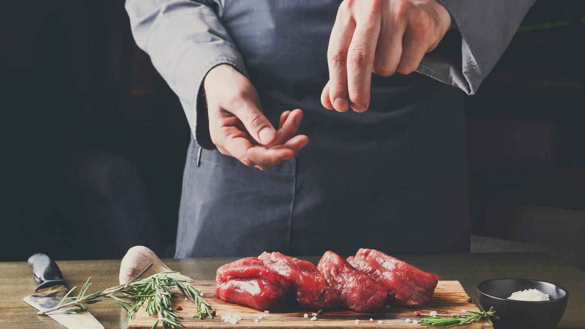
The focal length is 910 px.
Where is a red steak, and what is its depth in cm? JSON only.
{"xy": [396, 277], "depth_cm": 99.9}
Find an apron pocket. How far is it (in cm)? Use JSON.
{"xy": [234, 206], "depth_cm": 138.4}
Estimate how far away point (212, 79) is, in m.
1.27
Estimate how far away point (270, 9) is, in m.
1.36
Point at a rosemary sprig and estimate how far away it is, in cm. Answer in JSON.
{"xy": [461, 318], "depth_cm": 96.0}
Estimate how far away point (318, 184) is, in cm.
136.5
